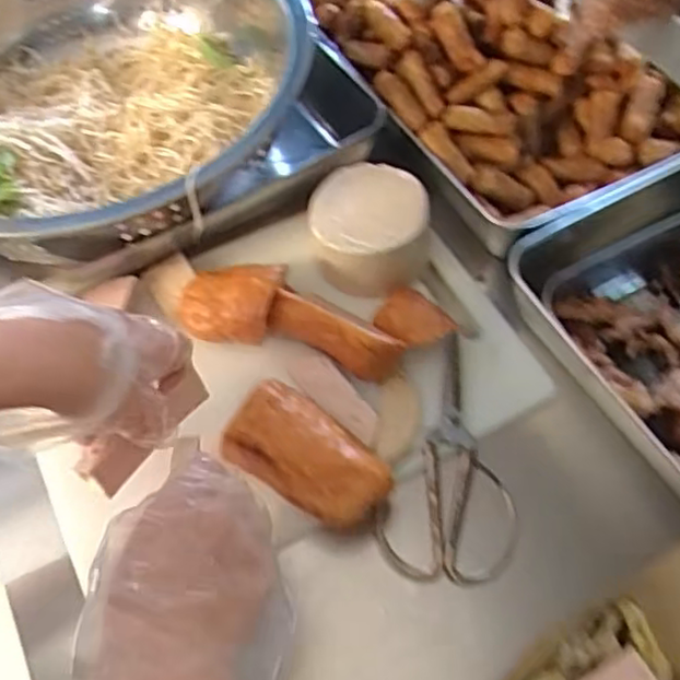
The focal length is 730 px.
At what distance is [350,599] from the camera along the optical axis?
46.9cm

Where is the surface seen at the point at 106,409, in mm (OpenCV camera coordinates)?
(-124, 37, 394)

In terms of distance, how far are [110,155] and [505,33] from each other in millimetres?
349

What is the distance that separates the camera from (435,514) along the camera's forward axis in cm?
48.7

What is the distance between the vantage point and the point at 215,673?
12.94 inches

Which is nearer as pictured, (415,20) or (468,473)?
(468,473)

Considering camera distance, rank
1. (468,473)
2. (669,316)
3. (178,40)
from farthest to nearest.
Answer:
(178,40)
(669,316)
(468,473)

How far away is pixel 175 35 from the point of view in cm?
70.3

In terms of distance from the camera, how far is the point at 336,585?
18.76 inches

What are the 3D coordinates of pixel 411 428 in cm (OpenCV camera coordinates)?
(5.1, 6.2, 51.1)

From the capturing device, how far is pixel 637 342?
54.7 centimetres

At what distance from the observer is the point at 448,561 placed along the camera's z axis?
1.561 feet

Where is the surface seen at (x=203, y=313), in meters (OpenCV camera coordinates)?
(-0.100, -0.020, 0.540)

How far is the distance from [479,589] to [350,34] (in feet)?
1.60

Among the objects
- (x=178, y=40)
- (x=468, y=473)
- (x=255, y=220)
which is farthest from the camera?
(x=178, y=40)

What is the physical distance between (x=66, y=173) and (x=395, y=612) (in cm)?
43.4

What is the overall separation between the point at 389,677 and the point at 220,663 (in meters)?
0.15

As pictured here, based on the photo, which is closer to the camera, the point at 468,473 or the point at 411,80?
the point at 468,473

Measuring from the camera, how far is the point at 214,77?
68.3 cm

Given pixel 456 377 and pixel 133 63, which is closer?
pixel 456 377

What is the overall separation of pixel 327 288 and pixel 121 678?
0.33 metres

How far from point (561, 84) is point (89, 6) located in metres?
0.45

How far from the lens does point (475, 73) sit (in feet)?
1.99
